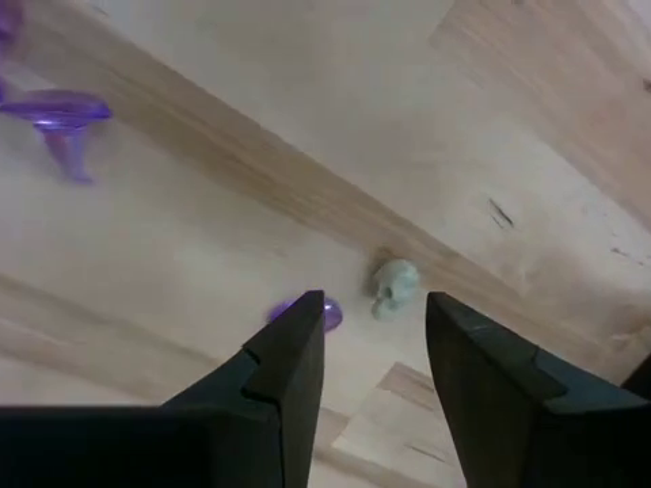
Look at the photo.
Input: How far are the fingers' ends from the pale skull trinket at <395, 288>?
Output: 1.4 in.
